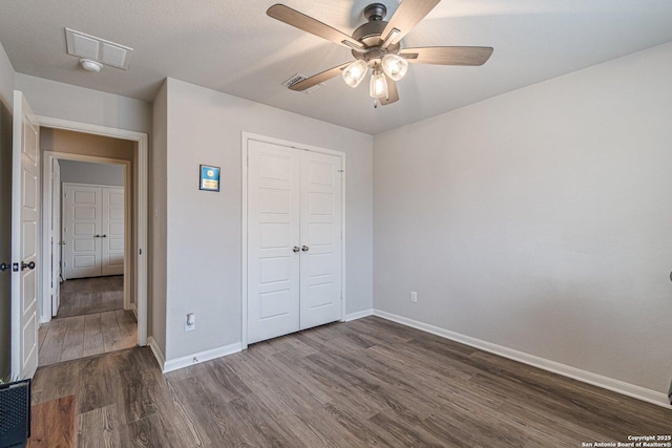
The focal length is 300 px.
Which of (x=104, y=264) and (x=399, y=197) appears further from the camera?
(x=104, y=264)

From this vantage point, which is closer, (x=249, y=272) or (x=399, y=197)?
(x=249, y=272)

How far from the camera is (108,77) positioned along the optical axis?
2508 mm

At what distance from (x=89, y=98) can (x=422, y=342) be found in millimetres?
4011

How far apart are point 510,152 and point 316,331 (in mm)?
2795

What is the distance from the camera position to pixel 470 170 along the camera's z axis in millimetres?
3115

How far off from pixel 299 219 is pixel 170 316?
5.24 feet

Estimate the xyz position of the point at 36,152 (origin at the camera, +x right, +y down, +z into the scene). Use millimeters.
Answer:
(-2509, -598, 2494)

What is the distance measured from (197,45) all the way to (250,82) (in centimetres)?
58

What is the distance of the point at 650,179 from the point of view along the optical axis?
6.98ft

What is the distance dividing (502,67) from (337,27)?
1404 mm

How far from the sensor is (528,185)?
2707 mm

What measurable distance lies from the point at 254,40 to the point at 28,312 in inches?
104

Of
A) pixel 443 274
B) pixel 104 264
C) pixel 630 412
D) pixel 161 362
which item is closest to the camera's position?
pixel 630 412

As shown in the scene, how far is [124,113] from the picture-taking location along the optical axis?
291cm

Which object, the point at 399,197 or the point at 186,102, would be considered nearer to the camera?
the point at 186,102

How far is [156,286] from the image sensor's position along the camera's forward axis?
2848 millimetres

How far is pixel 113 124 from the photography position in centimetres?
285

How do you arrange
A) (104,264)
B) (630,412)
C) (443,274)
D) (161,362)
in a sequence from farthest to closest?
(104,264) → (443,274) → (161,362) → (630,412)

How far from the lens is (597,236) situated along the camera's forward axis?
2340 millimetres

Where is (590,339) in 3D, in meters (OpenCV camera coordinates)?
(2.01, 0.91, 2.35)

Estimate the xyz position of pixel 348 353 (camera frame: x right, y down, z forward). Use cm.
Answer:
(12, 127, 293)

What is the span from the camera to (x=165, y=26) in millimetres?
1897
